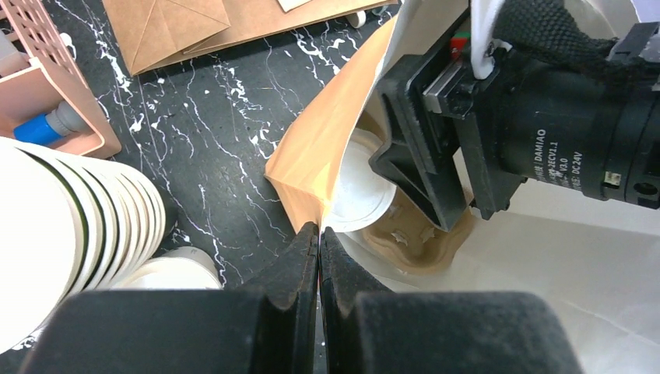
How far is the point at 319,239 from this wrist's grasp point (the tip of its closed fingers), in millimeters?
26

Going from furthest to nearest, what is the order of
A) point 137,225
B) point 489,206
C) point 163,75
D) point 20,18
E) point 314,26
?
point 314,26 → point 163,75 → point 20,18 → point 137,225 → point 489,206

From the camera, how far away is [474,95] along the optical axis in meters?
0.121

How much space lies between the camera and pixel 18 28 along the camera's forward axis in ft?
0.861

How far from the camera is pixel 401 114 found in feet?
0.450

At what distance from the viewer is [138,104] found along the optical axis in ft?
1.172

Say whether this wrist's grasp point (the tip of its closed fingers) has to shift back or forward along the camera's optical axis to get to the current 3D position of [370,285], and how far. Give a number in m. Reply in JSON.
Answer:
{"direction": "back", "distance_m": 0.067}

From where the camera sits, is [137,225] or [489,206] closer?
[489,206]

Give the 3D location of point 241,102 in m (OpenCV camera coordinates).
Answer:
(-0.093, -0.099, 0.379)

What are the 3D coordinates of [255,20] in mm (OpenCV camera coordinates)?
(-71, -176, 347)

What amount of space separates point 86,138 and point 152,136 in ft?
0.199

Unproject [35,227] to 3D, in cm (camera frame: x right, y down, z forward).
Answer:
(-10.9, 1.4, 12.5)

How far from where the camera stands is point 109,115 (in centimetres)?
35.2

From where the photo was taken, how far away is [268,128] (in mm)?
384

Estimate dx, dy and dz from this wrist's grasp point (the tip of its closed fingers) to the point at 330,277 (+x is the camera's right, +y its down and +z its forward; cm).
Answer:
(0.4, 0.5, -6.2)

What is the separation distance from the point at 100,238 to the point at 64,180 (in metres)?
0.030

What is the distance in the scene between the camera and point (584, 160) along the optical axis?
0.386 ft

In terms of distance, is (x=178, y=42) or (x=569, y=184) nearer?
(x=569, y=184)

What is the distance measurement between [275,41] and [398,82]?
0.302 metres

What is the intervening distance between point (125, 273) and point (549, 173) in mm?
235

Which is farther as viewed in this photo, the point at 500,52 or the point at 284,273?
the point at 500,52

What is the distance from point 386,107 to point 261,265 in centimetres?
28.2

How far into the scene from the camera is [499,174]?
0.503 feet

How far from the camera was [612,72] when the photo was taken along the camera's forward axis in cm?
11.1

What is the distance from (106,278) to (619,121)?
22.9cm

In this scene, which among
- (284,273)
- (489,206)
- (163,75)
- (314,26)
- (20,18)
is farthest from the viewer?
(314,26)

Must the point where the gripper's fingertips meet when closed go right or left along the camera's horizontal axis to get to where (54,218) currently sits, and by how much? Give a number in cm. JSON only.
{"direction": "left", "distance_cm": 10.1}
